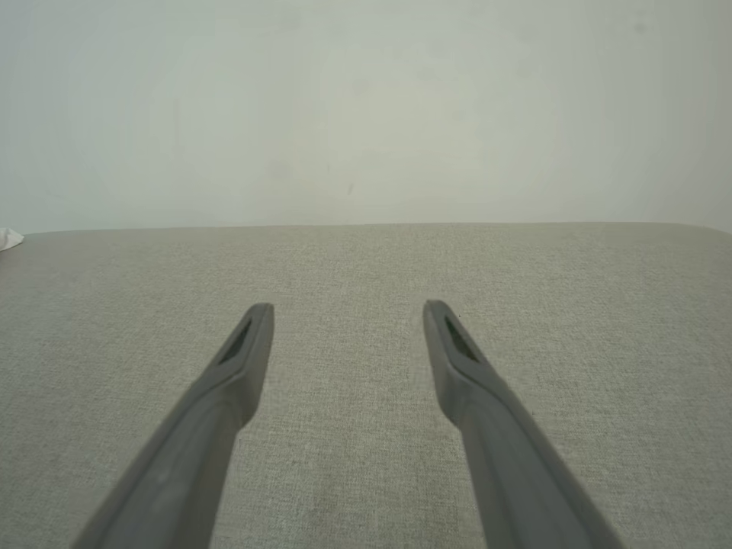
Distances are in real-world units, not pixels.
Measure the point at (420,30) to the point at (393,25), straight line.
Answer:
~35 mm
The point at (540,336) — depth?
Answer:
~253 mm
Work out how far the point at (35,446) is from the camera's viewpoint.
Answer:
~206 mm
Tell me the distance between the camera and the point at (420,30).
Answer:
~503 mm
the depth at the point at (643,374)?
Answer:
~220 mm
